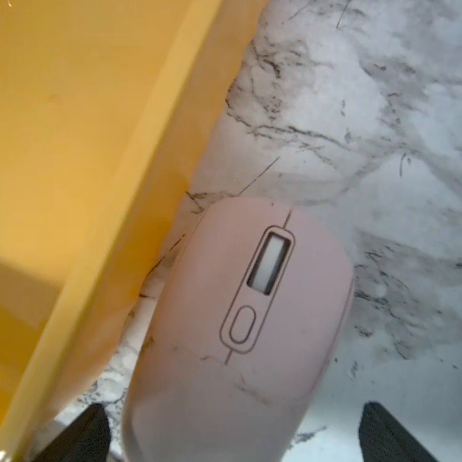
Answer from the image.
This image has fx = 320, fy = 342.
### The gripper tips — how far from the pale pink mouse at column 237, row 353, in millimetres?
24 mm

